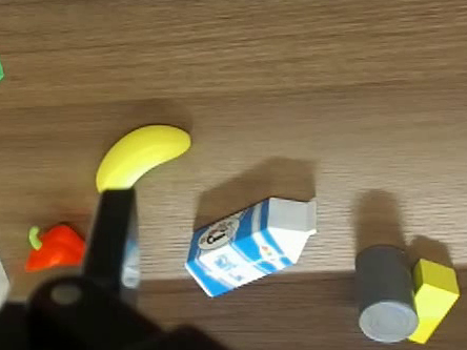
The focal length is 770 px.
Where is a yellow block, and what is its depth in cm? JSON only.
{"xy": [433, 299], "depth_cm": 59.0}
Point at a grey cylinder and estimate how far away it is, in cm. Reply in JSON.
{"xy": [385, 292], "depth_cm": 57.4}
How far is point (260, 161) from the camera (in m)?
0.590
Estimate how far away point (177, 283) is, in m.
0.672
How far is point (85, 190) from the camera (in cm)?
62.7
